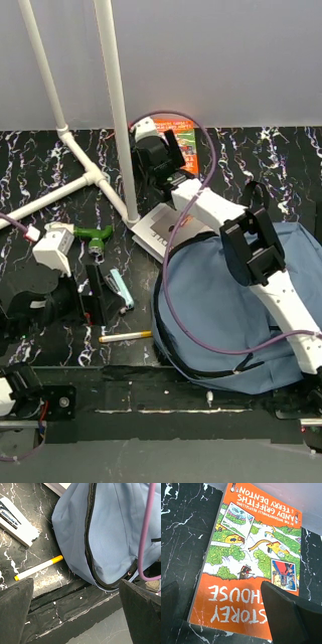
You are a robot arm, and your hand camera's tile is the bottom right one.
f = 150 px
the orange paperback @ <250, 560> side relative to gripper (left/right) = right
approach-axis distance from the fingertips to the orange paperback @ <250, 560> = 3.7 centimetres
